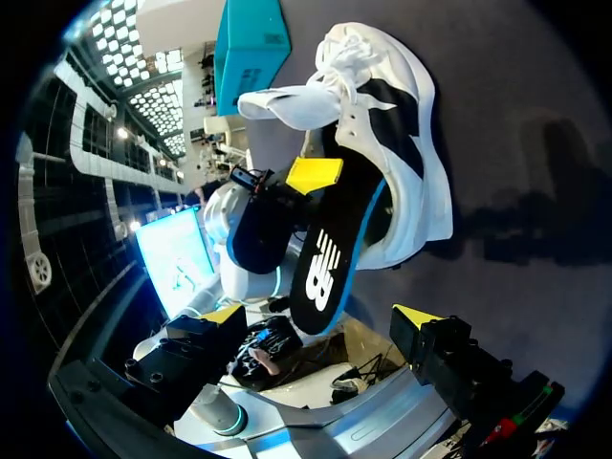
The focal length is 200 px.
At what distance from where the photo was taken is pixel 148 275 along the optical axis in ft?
4.34

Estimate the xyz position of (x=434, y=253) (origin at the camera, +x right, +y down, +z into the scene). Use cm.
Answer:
(13.7, 2.3, 21.2)

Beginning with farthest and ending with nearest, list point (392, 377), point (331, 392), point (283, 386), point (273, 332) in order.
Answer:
1. point (283, 386)
2. point (331, 392)
3. point (273, 332)
4. point (392, 377)

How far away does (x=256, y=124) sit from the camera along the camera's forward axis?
2.111 feet

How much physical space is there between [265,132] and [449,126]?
58.3cm

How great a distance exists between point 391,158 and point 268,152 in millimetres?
581

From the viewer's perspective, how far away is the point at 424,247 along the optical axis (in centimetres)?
22.5

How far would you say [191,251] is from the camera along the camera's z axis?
1.53m

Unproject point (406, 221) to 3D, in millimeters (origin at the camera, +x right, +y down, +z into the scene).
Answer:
(67, -10, 143)

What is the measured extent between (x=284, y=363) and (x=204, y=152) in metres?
6.39

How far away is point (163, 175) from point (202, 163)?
1.49 meters

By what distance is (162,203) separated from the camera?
5.06m

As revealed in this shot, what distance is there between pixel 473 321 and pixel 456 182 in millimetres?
166

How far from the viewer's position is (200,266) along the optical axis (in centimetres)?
157.7

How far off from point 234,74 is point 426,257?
21.62 inches

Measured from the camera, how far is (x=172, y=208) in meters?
5.26

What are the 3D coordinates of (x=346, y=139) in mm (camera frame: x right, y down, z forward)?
(19, -68, 130)

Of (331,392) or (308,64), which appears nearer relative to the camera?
(308,64)

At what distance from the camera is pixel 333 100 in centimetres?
12.3

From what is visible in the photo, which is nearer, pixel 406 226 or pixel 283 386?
pixel 406 226

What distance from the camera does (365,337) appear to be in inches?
81.72

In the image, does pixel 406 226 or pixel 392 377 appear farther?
pixel 392 377

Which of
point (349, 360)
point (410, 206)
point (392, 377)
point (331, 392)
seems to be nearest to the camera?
point (410, 206)
